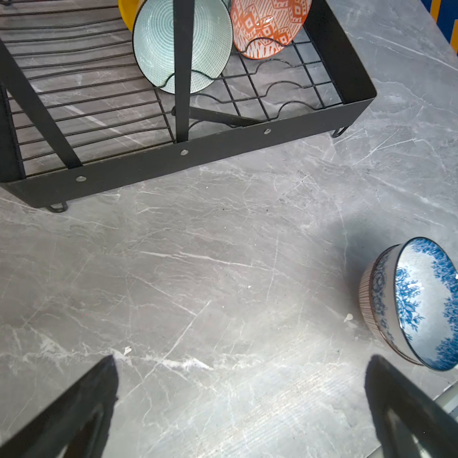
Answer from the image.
<question>Which is it in the photo: is the dish rack @ (x=83, y=131) to the left or to the right of the orange diamond-patterned bowl @ (x=266, y=21)?</question>
<answer>Left</answer>
<question>From the camera's view, compared with the blue-and-white floral bowl @ (x=411, y=290), is the dish rack @ (x=83, y=131) right or left?</question>
<answer>Left</answer>
<question>Which is it in the photo: is the orange diamond-patterned bowl @ (x=266, y=21) up or down from the blue-and-white floral bowl @ (x=411, y=290)?</question>
<answer>Up</answer>
<question>Image question: is the blue-and-white floral bowl @ (x=411, y=290) up or down from the dish rack @ (x=83, y=131)?</question>
<answer>Down</answer>
<question>Would the fingertips overshoot the dish rack @ (x=83, y=131) if the gripper advanced 5 in? Answer yes or no.</question>
<answer>No</answer>
<question>Does 7.1 in of forward motion undershoot the orange diamond-patterned bowl @ (x=266, y=21), in terms of where the gripper's fingertips end up? Answer yes or no.</question>
<answer>Yes</answer>
